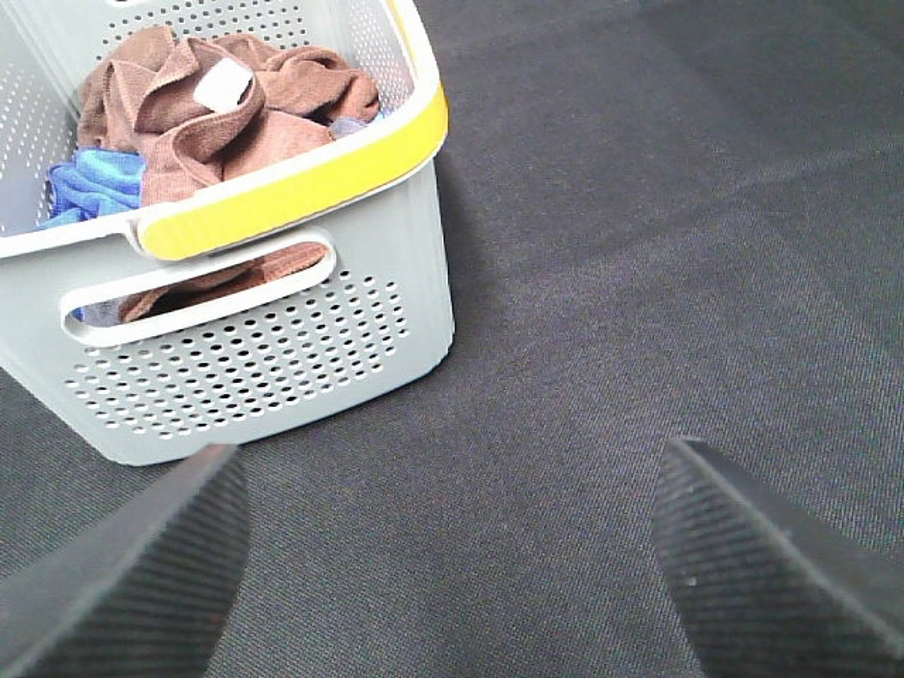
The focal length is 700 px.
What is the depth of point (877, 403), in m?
0.40
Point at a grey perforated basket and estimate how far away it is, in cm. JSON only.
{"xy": [269, 352], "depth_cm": 36.7}
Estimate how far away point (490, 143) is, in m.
0.59
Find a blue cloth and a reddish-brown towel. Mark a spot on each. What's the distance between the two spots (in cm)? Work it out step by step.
Blue cloth: pixel (92, 185), depth ≈ 47.5 cm
Reddish-brown towel: pixel (211, 106), depth ≈ 45.1 cm
Difference across the image ≈ 10.0 cm
Depth difference = 47.5 - 45.1 = 2.4 cm
Distance = sqrt(difference across the image^2 + depth difference^2) = sqrt(10.0^2 + 2.4^2) = 10.3 cm
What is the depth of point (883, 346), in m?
0.42
